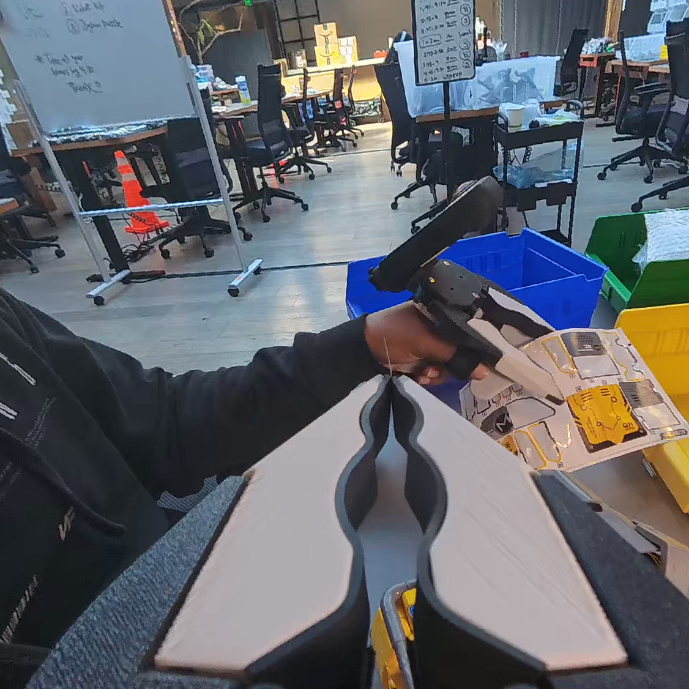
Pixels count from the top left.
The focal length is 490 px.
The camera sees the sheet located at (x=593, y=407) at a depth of 385 mm.
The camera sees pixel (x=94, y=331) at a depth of 2963 mm.
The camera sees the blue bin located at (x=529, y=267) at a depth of 759 mm.
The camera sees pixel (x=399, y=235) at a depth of 3717 mm.
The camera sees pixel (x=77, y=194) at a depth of 3713 mm.
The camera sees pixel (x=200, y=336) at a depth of 2675 mm.
